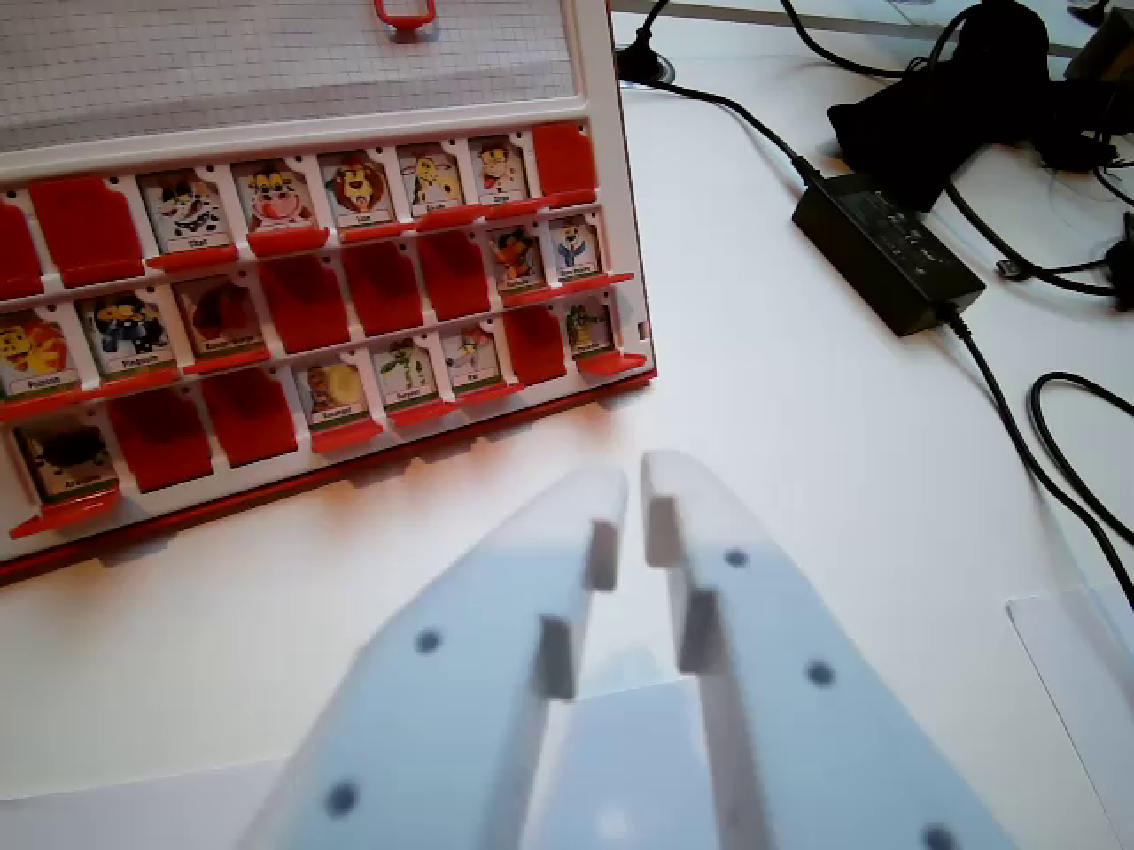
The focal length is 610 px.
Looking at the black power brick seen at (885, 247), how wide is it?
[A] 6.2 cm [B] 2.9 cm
[A] 6.2 cm

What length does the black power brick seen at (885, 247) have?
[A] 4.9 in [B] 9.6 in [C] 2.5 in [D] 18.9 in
[A] 4.9 in

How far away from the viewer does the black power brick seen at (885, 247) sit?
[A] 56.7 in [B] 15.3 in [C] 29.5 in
[B] 15.3 in

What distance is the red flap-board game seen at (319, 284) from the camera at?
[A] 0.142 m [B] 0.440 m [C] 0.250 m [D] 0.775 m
[C] 0.250 m

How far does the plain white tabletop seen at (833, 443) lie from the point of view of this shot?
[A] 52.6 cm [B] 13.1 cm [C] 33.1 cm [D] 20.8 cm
[C] 33.1 cm

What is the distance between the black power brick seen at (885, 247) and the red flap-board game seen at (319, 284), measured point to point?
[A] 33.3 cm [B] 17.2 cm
[A] 33.3 cm

